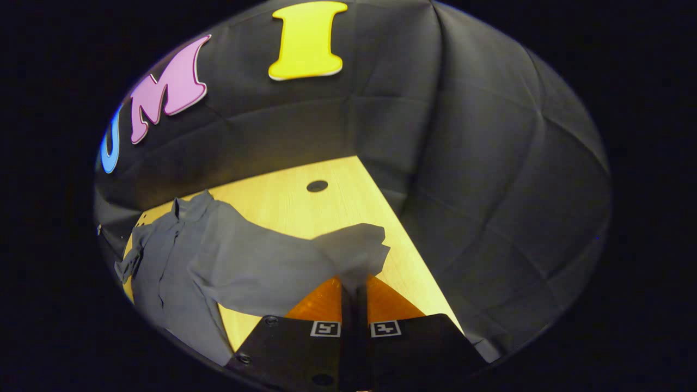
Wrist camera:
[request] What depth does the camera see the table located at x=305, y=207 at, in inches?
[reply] 14.1 inches.
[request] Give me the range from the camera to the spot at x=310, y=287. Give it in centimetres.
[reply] 16.6 centimetres.
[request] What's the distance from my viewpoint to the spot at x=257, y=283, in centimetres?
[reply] 16.9 centimetres.
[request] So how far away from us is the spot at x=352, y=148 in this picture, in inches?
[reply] 19.6 inches.
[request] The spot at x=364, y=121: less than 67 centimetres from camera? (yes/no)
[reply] Yes.
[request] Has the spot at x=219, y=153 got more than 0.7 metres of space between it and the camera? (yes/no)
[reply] No.
